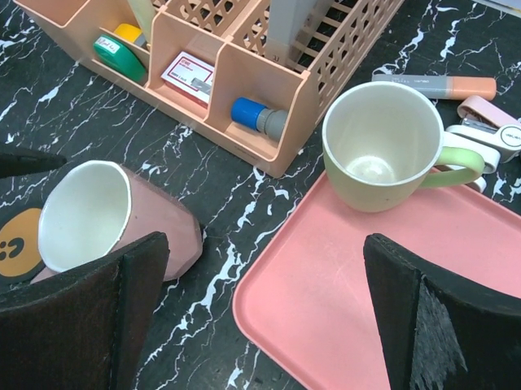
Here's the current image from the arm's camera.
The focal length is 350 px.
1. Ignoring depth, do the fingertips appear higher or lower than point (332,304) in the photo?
Higher.
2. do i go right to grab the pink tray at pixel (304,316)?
Yes.
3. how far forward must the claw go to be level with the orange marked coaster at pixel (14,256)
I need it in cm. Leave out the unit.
11.0
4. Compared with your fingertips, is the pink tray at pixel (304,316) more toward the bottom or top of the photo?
Bottom.
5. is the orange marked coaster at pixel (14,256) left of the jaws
Yes.
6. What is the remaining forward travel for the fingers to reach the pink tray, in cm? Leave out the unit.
3.6
